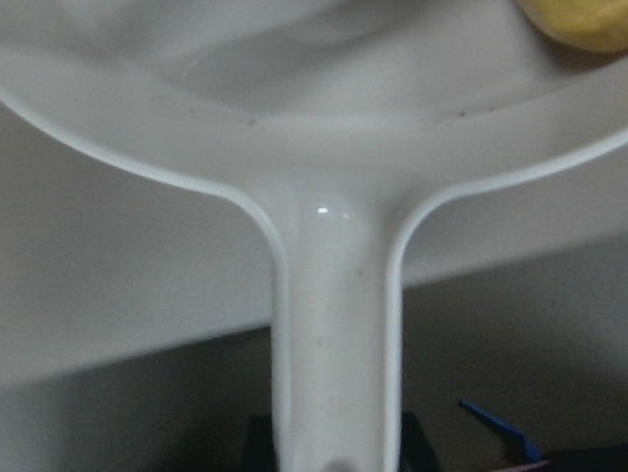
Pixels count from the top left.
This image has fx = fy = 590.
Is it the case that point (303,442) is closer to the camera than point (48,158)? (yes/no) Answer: Yes
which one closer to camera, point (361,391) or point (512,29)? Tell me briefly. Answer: Checking point (361,391) against point (512,29), the one with less depth is point (361,391).
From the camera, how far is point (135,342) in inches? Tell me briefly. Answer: The estimated depth of point (135,342) from the camera is 8.9 in.
